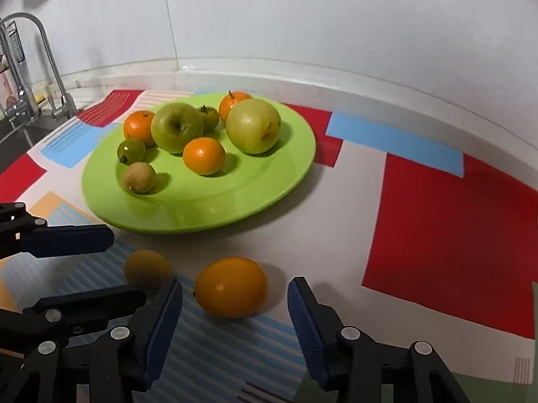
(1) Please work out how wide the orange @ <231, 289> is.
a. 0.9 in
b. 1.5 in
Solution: b. 1.5 in
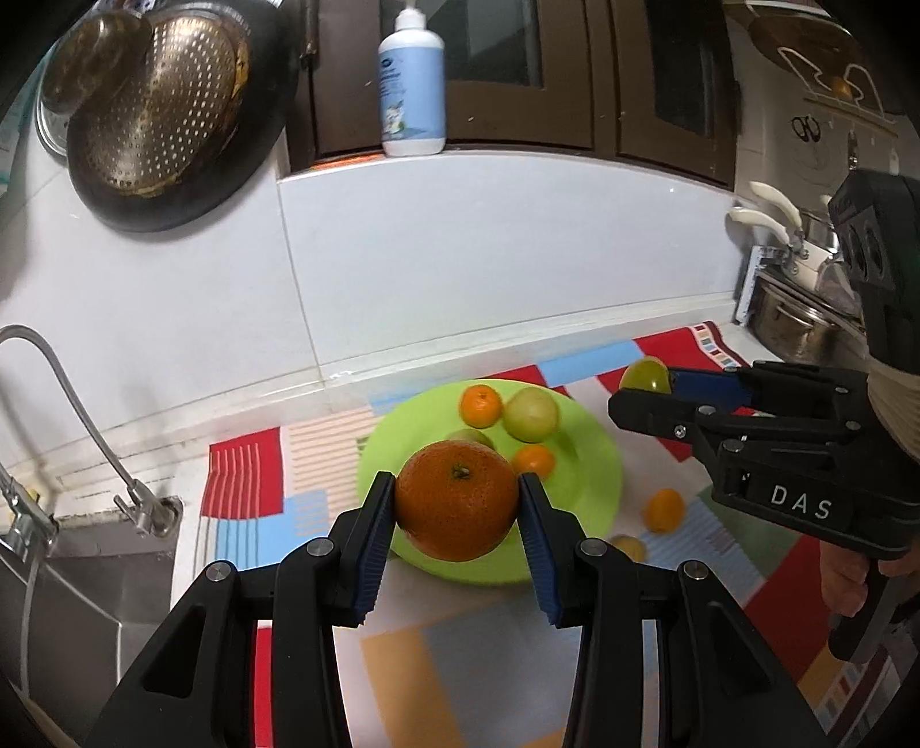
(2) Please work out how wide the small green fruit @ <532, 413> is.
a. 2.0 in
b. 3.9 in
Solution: a. 2.0 in
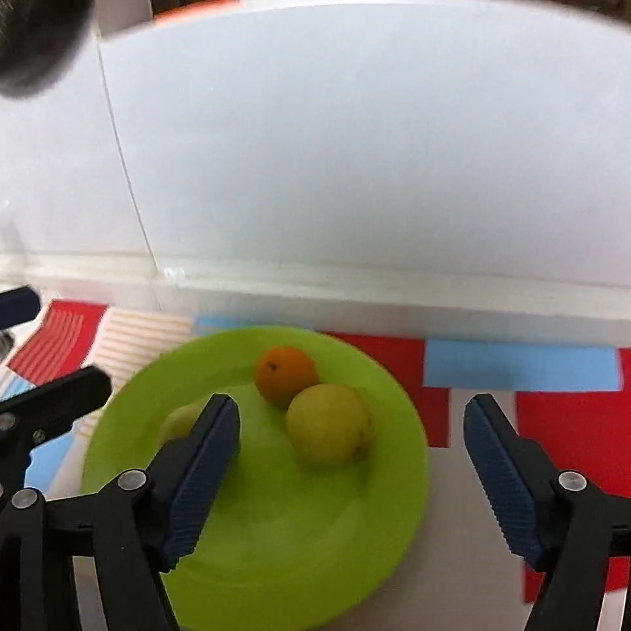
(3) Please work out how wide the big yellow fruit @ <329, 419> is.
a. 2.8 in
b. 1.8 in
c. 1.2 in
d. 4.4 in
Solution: b. 1.8 in
